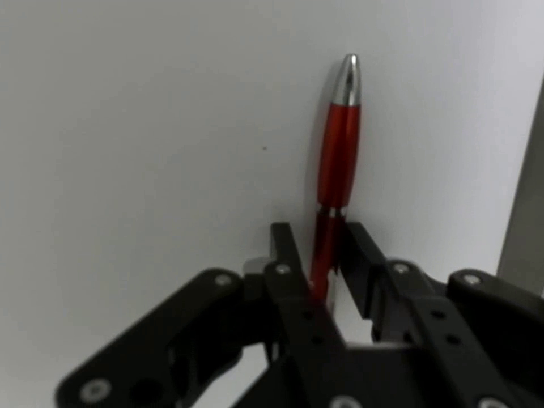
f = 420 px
Question: I'd like the distance from the camera to the red pen located at (339, 153).
Answer: 15.1cm

Question: How far does the point at (368, 42) lie from the point of view of this shot?
Answer: 14.0cm

Question: How much distance lies between the point at (105, 246) and the red pen located at (339, 153), point to point?
Answer: 11.3cm

